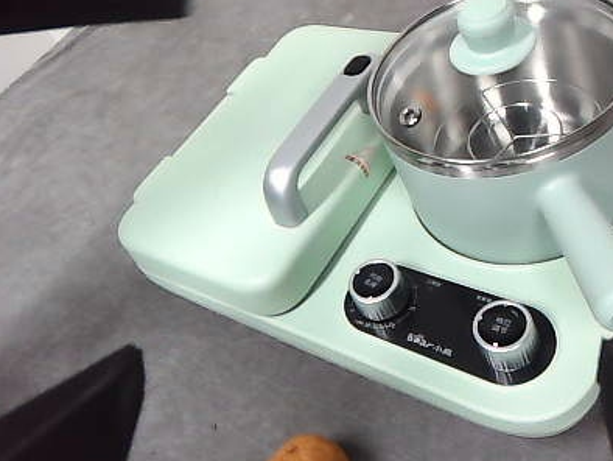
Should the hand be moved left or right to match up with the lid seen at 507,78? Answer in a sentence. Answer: To reach the lid seen at 507,78, the hand has to go right.
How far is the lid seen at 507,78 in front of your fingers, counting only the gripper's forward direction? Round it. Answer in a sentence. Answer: Looking down the gripper's axis, the fingertips are behind the lid seen at 507,78 by 0.30 meters.
